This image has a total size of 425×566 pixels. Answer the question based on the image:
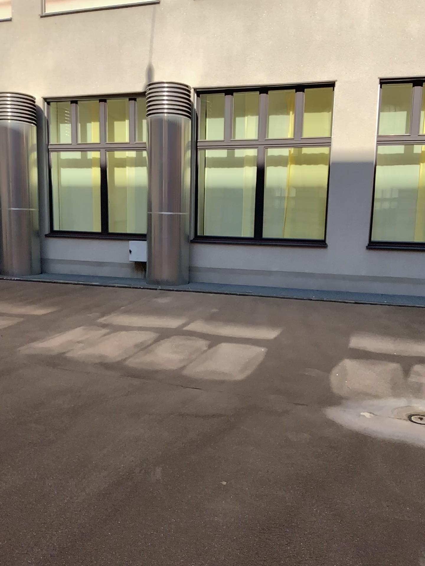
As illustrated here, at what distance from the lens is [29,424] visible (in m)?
3.19

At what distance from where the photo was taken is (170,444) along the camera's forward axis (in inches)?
118

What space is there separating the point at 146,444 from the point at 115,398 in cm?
80

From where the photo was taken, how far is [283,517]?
2.30 meters

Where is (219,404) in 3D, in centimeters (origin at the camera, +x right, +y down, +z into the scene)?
(4, 95, 367)

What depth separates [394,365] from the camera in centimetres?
456

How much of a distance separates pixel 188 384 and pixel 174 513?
69.0 inches

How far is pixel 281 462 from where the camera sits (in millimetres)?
2834

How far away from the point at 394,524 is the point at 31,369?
127 inches

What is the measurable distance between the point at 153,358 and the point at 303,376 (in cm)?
146

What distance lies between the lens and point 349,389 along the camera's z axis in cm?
405

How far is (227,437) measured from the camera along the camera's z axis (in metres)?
3.12

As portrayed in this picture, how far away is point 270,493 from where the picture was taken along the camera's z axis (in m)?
2.50

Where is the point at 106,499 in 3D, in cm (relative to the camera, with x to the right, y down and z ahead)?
(-54, 110, 239)

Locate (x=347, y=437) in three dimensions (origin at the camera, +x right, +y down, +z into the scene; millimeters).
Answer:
(907, 1059, 3207)

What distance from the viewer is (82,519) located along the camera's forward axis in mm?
2227
